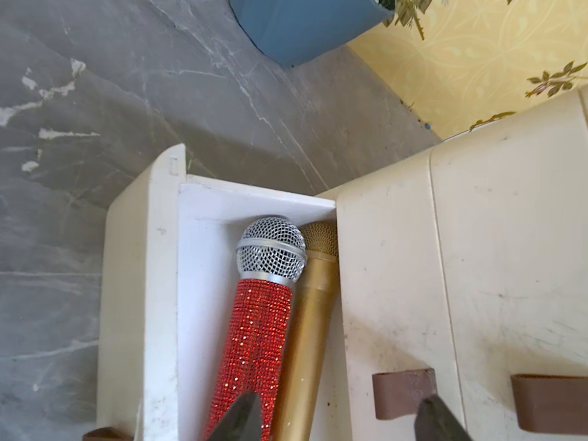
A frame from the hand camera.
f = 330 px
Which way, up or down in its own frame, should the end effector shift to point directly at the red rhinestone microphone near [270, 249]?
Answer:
To aim directly at the red rhinestone microphone near [270, 249], the end effector must shift, in its own frame, down.
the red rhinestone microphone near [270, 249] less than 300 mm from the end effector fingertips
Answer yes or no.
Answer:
yes
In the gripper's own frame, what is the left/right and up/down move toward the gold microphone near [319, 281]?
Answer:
In gripper coordinates, pointing the fingers straight at the gold microphone near [319, 281] calls for a shift of 11 mm left and 62 mm down.
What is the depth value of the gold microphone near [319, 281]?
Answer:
The range from the camera to the gold microphone near [319, 281] is 254 mm.
